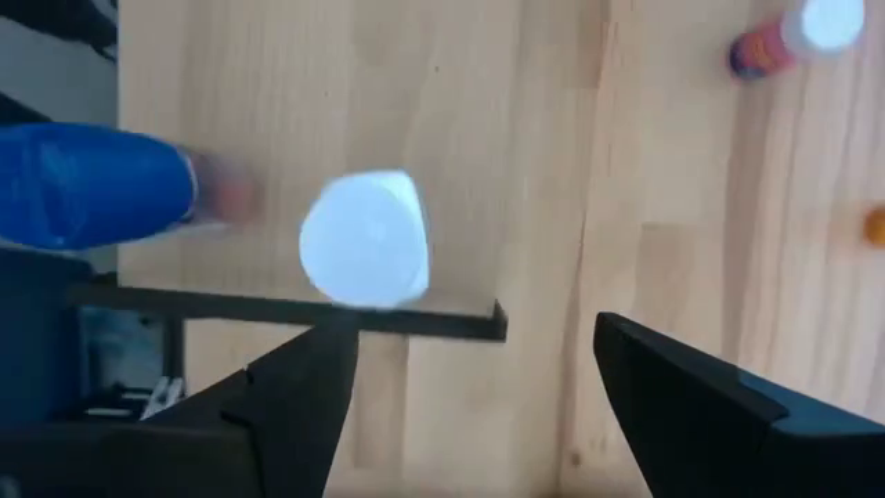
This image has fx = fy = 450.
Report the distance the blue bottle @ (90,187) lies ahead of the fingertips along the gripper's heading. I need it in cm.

Roughly 3.6 centimetres ahead of the tips.

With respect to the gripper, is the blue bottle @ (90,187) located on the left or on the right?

Looks like left.

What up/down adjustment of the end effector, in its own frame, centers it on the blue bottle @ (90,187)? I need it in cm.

Move 2.7 centimetres up.

